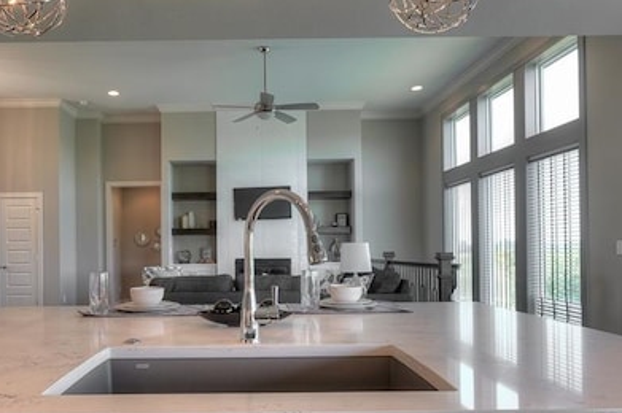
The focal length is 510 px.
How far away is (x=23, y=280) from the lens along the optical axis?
6863 mm

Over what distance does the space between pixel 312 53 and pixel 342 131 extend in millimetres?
2622

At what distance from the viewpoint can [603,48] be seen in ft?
16.2

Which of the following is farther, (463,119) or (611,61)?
(463,119)

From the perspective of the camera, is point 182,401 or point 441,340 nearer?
point 182,401

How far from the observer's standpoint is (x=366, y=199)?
902 cm

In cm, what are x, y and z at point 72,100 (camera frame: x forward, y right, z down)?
(725, -350, -155)

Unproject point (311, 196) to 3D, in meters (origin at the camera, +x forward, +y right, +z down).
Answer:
(8.46, -0.03, -0.15)

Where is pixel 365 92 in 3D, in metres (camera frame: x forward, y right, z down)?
(7.83, 0.76, -1.65)

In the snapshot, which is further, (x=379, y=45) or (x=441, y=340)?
(x=379, y=45)

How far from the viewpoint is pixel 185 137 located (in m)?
8.04

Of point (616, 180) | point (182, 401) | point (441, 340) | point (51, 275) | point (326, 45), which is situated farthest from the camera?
point (51, 275)

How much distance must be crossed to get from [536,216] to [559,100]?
1206 mm

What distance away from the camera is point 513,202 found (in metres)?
6.35

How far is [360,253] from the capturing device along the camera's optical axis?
4.29 metres

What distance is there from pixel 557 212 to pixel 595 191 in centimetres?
62

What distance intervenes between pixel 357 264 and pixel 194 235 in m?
4.74

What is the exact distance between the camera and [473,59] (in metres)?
6.68

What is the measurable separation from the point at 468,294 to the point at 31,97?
684 cm

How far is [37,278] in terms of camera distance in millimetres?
6884

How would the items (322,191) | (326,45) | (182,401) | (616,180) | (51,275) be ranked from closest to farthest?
1. (182,401)
2. (616,180)
3. (326,45)
4. (51,275)
5. (322,191)

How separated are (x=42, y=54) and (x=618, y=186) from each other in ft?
19.0

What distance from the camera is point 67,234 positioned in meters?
7.21
